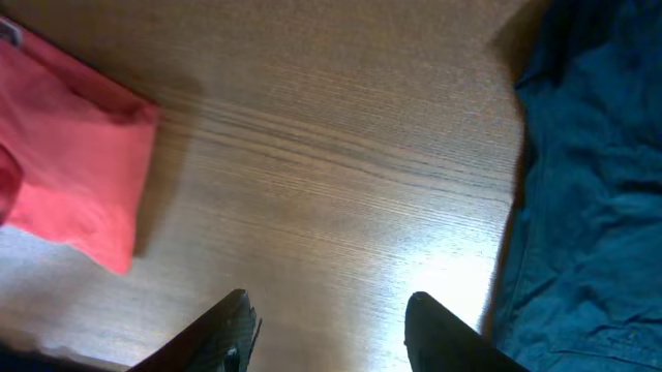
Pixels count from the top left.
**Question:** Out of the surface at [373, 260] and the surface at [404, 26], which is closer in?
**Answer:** the surface at [404, 26]

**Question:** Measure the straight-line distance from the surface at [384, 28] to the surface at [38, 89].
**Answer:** ~11.1 inches

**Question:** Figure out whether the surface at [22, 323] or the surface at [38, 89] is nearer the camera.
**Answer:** the surface at [38, 89]

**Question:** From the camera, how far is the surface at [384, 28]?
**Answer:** ~9.7 inches

